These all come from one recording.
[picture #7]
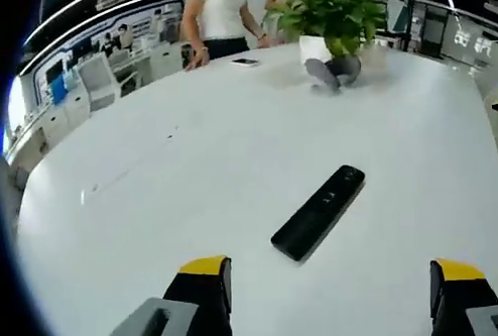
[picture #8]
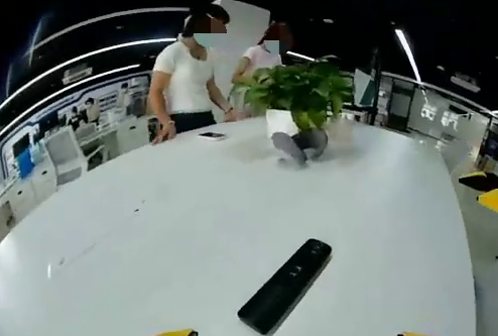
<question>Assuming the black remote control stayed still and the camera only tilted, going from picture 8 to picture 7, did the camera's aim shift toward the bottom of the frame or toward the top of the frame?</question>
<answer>toward the bottom of the frame</answer>
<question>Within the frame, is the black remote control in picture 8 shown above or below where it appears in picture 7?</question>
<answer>below</answer>
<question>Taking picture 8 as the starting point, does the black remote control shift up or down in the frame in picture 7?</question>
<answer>up</answer>
